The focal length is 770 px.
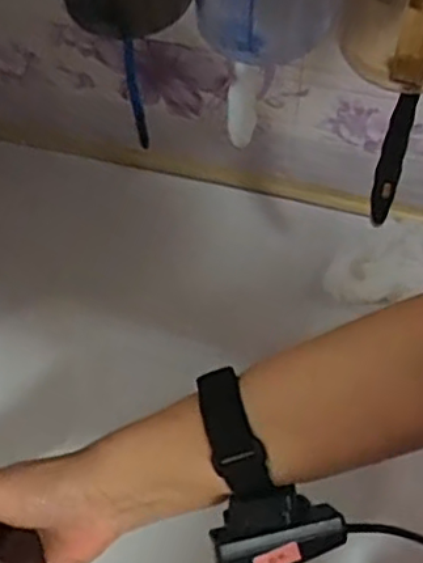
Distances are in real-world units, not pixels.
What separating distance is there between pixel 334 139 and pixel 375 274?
11.0 centimetres

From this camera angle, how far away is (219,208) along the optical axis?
0.65 metres

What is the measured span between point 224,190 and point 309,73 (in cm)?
14.1

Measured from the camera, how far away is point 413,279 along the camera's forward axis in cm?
60.4

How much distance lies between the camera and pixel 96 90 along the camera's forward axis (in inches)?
25.21

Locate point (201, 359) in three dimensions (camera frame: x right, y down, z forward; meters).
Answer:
(-0.008, 0.062, 0.599)

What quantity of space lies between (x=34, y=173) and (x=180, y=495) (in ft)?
1.23

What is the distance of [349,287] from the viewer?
603 mm

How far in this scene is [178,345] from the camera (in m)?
0.60

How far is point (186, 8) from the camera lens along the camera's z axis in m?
0.42

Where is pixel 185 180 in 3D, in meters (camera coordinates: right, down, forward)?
(-0.022, -0.087, 0.670)

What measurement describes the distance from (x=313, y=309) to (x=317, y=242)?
0.06 metres

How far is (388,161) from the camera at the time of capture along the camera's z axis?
0.46 meters

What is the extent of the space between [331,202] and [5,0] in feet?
0.98

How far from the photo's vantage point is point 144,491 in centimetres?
41.0

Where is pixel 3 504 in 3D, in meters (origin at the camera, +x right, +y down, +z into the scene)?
(-0.111, 0.119, 0.404)

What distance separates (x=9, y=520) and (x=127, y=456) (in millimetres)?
71

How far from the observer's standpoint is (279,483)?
1.296 feet
